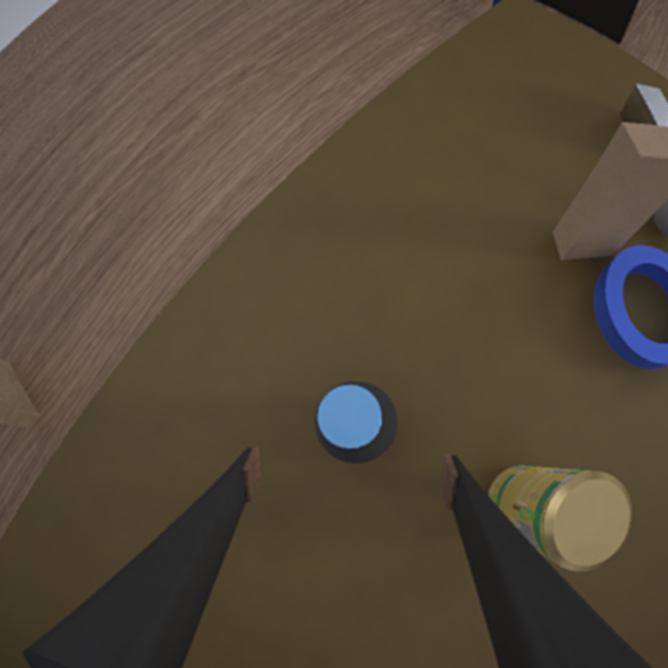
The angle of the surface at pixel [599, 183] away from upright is 0 degrees.
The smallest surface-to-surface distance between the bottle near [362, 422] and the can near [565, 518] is 0.085m.
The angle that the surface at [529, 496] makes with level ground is 90 degrees.
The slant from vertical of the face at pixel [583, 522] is 90 degrees.
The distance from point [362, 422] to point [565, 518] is 0.112m.
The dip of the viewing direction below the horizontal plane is 73 degrees.
